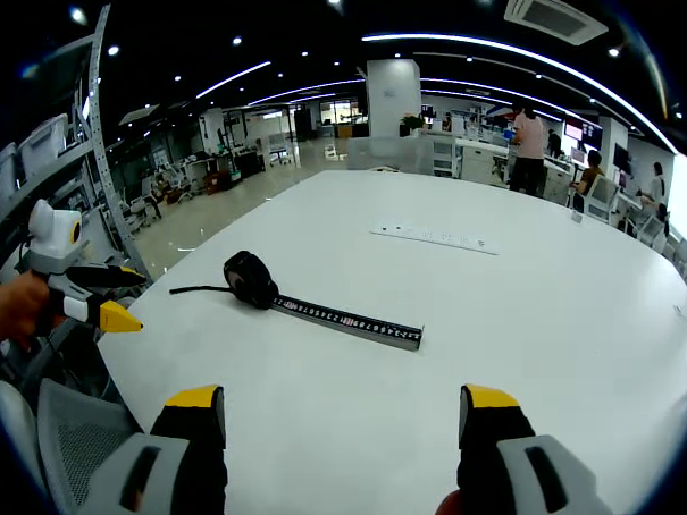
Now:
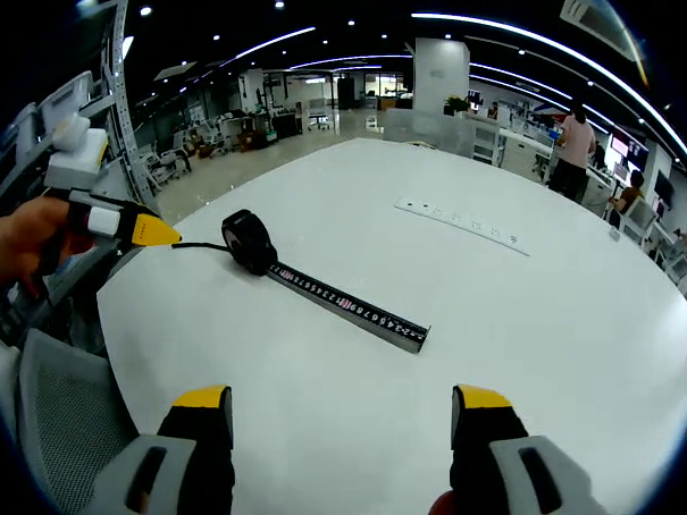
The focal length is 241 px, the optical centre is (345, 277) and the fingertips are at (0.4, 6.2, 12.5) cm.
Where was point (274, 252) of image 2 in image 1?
[275, 287]
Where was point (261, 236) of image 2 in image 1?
[263, 274]
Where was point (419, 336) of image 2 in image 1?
[416, 336]
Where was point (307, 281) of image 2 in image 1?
[310, 308]
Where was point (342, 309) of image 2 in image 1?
[346, 326]
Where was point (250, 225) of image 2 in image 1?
[252, 264]
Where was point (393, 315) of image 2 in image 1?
[391, 323]
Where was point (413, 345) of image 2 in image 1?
[412, 344]
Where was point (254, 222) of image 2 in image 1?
[255, 262]
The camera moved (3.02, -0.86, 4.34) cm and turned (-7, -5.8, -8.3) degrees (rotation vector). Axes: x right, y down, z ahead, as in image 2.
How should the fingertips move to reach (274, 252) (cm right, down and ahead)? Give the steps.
Same point in image 1: (275, 287)
Lens distortion: small
Corrected for the turn = (275, 287) rotated by (7, 5.8, 8.3) degrees = (302, 249)
Parallax in x = 302 − 274 = 28 px
Pixels from centre = 302 − 345 = -43 px
Depth = (focal length × move right − pixels from centre × move ahead) ÷ parallax = (241 × 3.02 − (-43) × 4.34) ÷ 28 = (727.82 − (-186.62)) ÷ 28 = 914.44 ÷ 28 = 32.7 cm
Right of the camera ≈ -10.0 cm
Down from the camera ≈ -3.5 cm
Offset = (right, down, depth) − fingertips = (-10.0, -3.5, 32.7) − (0.4, 6.2, 12.5) = (-10.4, -9.7, 20.2) cm
Between the fingers? no
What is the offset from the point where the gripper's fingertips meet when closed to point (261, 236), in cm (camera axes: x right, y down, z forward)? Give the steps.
Same point in image 1: (263, 274)
Lens distortion: small
Corrected for the turn = (263, 274) rotated by (7, 5.8, 8.3) degrees = (292, 235)
Parallax in x = 292 − 261 = 31 px
Pixels from centre = 292 − 345 = -53 px
Depth = (focal length × move right − pixels from centre × move ahead) ÷ parallax = (241 × 3.02 − (-53) × 4.34) ÷ 31 = (727.82 − (-230.02)) ÷ 31 = 957.84 ÷ 31 = 30.9 cm
Right of the camera ≈ -11.3 cm
Down from the camera ≈ -5.5 cm
Offset = (right, down, depth) − fingertips = (-11.3, -5.5, 30.9) − (0.4, 6.2, 12.5) = (-11.7, -11.7, 18.4) cm
Between the fingers? no
